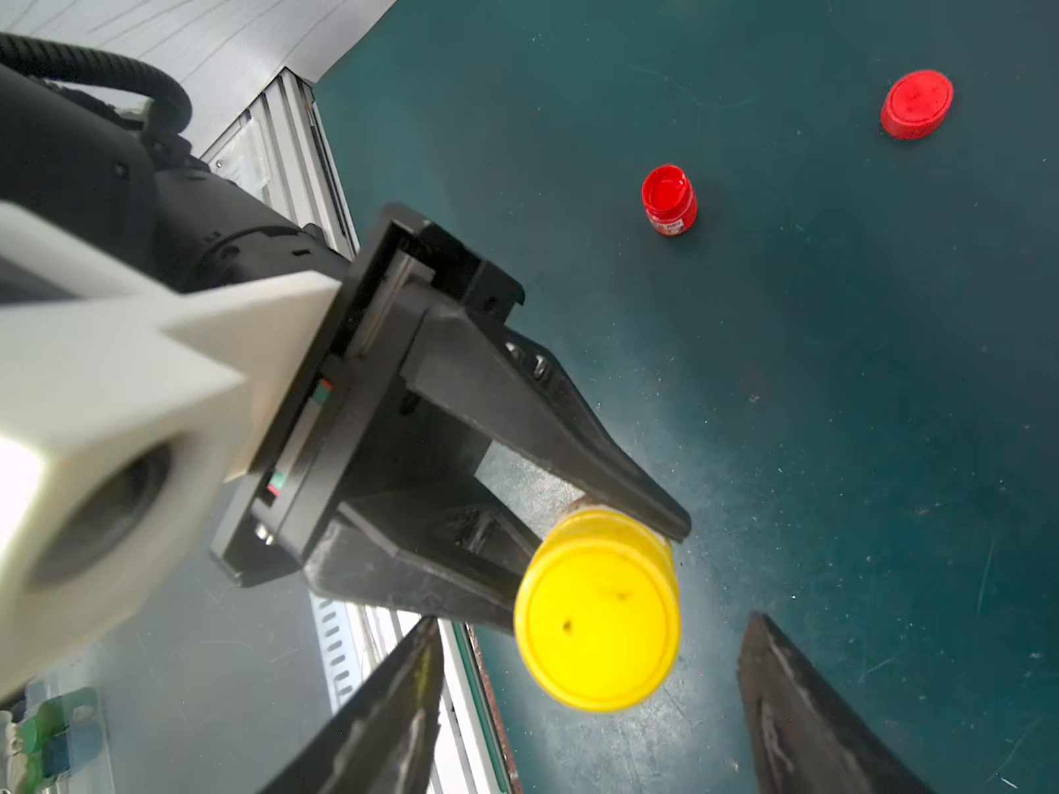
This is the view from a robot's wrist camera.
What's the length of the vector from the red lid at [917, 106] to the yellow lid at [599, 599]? 0.326 m.
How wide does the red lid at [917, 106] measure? 0.034 m.
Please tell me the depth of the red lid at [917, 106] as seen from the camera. 0.264 m.
